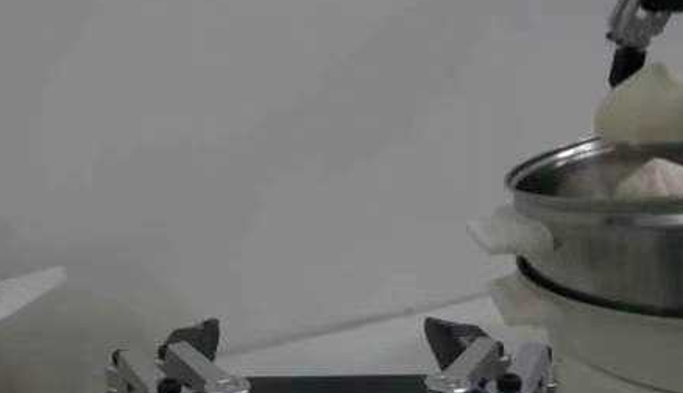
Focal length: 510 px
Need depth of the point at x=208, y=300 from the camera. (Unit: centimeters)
74.0cm
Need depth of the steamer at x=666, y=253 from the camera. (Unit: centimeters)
30.6cm
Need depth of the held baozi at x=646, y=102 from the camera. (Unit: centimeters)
38.5cm
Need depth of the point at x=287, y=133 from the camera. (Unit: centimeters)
70.7cm
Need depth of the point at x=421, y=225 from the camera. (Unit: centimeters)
73.7cm
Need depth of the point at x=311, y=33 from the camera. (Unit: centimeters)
68.8cm
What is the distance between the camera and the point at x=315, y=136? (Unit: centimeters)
70.9cm
